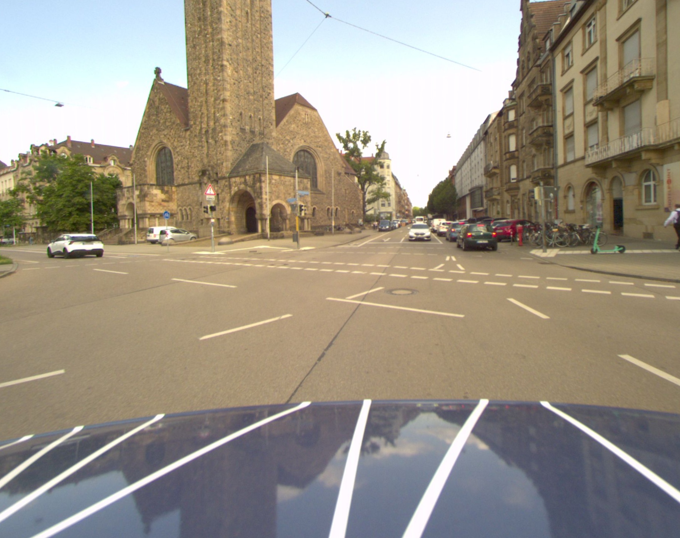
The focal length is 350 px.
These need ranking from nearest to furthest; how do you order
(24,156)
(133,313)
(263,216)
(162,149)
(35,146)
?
(133,313), (263,216), (162,149), (35,146), (24,156)

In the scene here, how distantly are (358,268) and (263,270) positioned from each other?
3.65 meters

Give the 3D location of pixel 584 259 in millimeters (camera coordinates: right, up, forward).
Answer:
(10201, 381, 13619)

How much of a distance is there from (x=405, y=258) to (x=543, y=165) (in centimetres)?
2233

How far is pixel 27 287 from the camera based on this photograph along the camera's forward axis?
38.0 feet

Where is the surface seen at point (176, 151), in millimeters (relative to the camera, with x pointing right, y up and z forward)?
(-19846, 14472, 42585)

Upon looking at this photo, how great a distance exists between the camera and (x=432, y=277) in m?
11.0

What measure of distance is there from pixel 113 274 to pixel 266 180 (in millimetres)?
22166

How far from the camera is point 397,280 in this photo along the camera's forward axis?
10.5 meters

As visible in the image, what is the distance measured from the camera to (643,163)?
16118mm

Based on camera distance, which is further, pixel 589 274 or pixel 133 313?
pixel 589 274

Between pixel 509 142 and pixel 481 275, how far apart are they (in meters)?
34.2

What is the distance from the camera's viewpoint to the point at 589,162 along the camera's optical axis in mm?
19833

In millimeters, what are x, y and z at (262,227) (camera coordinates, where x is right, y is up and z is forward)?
(-7640, 4200, 34965)

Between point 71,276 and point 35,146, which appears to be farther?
point 35,146

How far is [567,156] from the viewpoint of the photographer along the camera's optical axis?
2496cm

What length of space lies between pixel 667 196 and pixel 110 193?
61.2 m

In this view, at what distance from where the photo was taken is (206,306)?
25.6 ft

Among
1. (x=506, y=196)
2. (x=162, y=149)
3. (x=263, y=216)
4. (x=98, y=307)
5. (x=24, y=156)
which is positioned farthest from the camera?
(x=24, y=156)

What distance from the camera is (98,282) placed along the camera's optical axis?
11883 millimetres

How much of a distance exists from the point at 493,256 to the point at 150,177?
153 feet

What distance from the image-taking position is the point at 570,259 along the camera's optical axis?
14.2m

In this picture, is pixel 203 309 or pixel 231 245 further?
pixel 231 245
